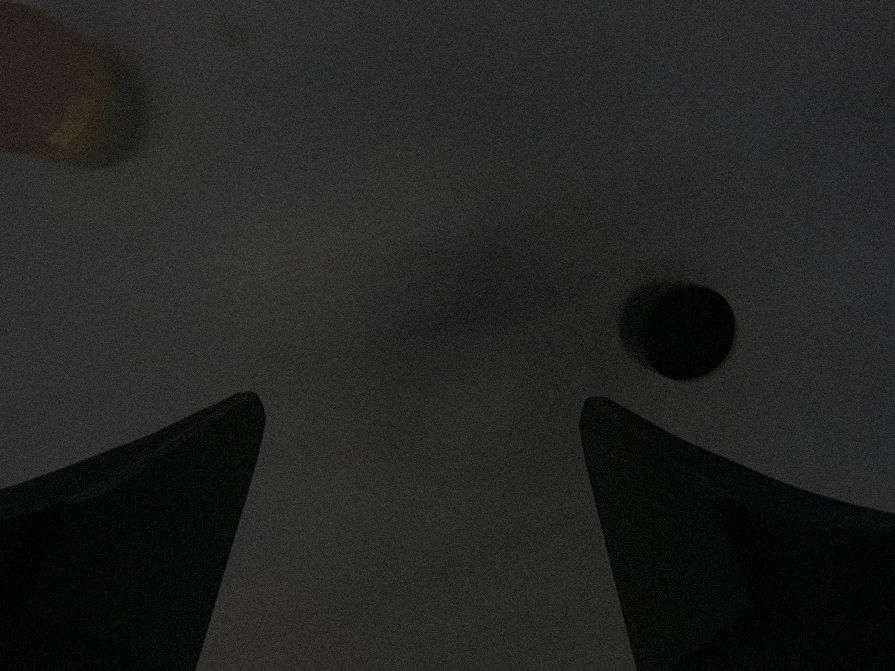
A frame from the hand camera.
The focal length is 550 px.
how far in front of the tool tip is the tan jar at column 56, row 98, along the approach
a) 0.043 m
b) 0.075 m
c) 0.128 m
c)
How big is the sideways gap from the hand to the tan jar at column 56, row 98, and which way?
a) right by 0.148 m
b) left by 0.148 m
b)
